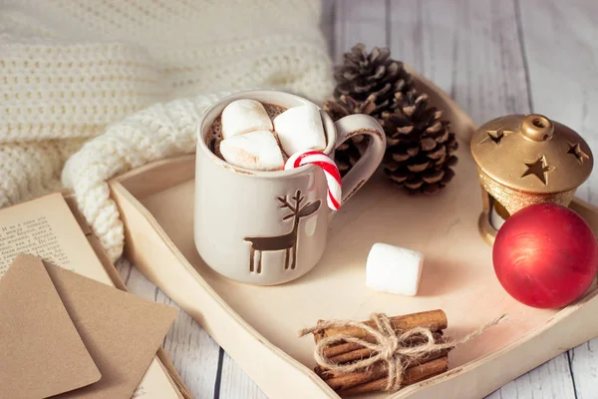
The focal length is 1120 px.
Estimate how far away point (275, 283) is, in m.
0.717
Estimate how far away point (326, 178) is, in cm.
67.2
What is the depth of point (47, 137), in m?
0.783
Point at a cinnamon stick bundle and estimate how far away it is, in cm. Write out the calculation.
Position in the image: (381, 368)
Endpoints: (315, 367), (443, 341)
Size in the image = √((443 - 315)² + (367 - 341)²) = 131 px
Physical size ≈ 7.7 cm
Depth = focal length · physical size / size in the image = 1120 · 7.7 / 131 = 65.8 cm
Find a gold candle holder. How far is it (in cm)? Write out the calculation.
Position in the image: (526, 166)
Endpoints: (482, 188), (581, 138)
Size in the image = √((581 - 482)² + (188 - 138)²) = 111 px
Physical size ≈ 7.0 cm
Depth = focal length · physical size / size in the image = 1120 · 7.0 / 111 = 70.6 cm
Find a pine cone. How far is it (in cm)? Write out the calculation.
Position in the image: (364, 94)
Endpoints: (341, 175), (380, 49)
Size in the image = √((380 - 341)² + (175 - 49)²) = 132 px
Physical size ≈ 9.5 cm
Depth = focal length · physical size / size in the image = 1120 · 9.5 / 132 = 80.6 cm
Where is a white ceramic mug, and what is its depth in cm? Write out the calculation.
Position in the image: (272, 200)
Endpoints: (204, 260), (370, 117)
Size in the image = √((370 - 204)² + (260 - 117)²) = 219 px
Physical size ≈ 13.4 cm
Depth = focal length · physical size / size in the image = 1120 · 13.4 / 219 = 68.5 cm
